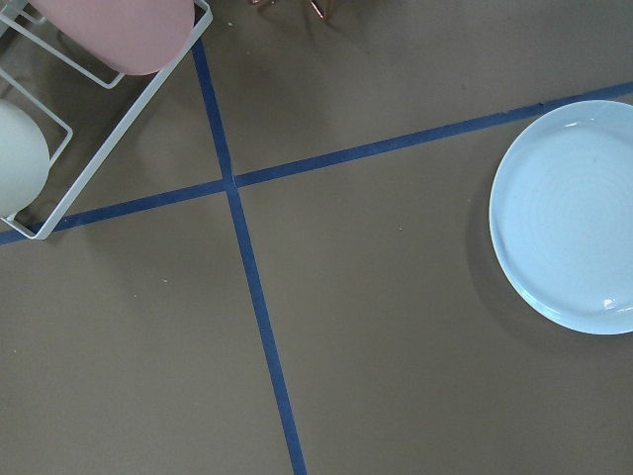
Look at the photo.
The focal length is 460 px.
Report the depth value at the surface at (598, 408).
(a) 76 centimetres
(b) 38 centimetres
b
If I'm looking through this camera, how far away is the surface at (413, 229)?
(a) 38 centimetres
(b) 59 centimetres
a
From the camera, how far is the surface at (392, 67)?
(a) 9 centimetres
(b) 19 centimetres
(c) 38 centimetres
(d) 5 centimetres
c
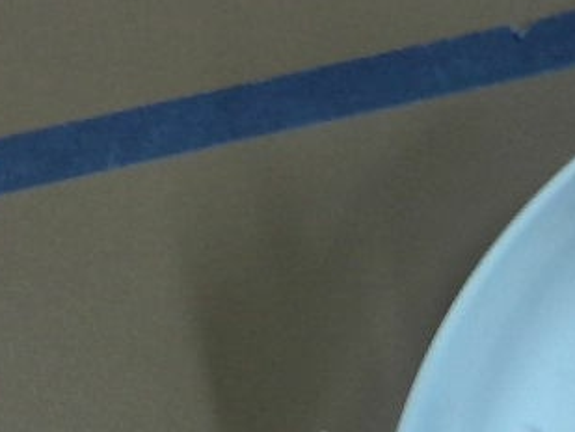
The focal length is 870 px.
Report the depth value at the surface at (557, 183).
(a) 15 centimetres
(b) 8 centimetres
a
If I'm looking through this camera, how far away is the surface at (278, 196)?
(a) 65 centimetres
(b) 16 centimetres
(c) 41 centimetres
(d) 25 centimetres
b
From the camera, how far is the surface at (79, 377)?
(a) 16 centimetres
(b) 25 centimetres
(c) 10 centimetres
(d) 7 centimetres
a
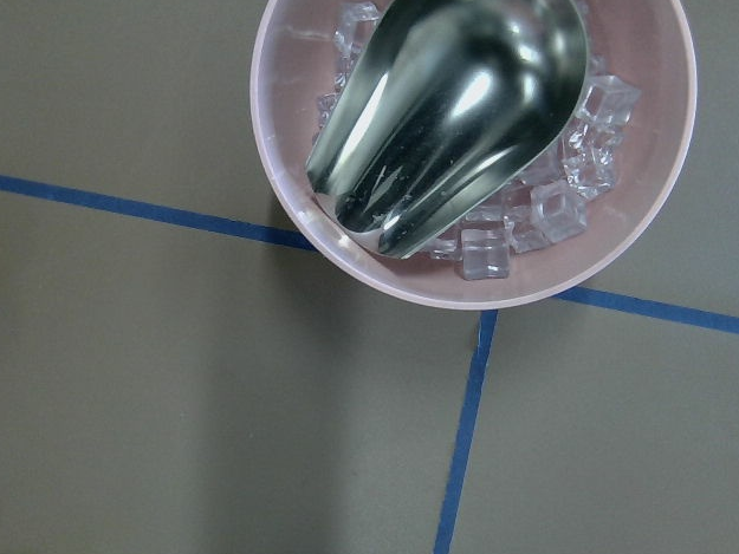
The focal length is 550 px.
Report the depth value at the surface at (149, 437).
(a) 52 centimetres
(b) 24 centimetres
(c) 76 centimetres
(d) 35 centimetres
d
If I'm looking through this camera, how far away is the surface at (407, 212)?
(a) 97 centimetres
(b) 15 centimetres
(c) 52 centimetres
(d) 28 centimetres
d
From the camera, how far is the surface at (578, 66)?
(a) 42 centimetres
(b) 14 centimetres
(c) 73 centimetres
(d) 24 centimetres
d
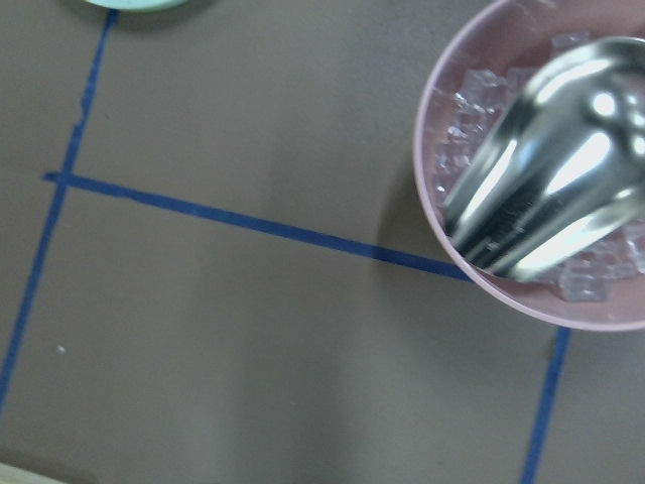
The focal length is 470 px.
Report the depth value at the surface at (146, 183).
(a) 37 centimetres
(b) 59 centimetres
a
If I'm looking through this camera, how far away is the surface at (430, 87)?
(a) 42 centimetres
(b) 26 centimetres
b
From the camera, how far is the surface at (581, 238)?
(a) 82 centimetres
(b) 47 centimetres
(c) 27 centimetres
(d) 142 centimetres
c
